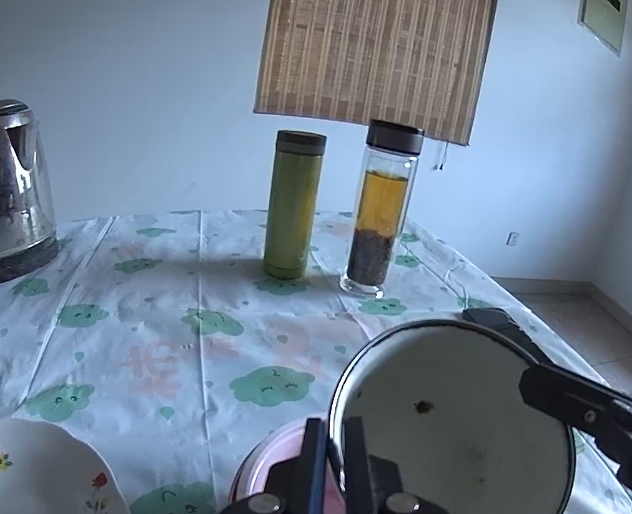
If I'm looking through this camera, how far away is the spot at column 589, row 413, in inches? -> About 4.2 in.
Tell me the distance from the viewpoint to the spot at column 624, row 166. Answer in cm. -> About 230.5 cm.
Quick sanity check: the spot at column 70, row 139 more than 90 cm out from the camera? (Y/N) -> Y.
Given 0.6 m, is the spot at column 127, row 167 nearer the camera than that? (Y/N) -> N.
